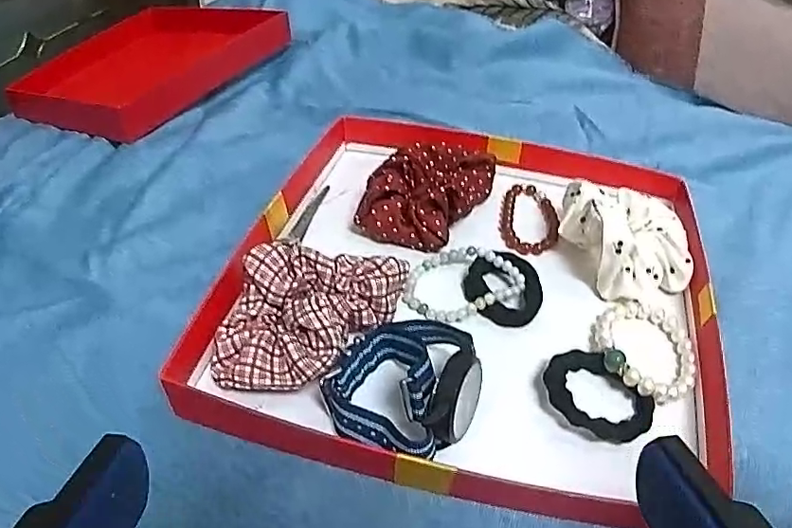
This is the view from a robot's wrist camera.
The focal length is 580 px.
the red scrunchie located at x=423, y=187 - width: 0.071 m.
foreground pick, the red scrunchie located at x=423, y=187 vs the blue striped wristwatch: The blue striped wristwatch.
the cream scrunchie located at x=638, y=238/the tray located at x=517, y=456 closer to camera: The tray.
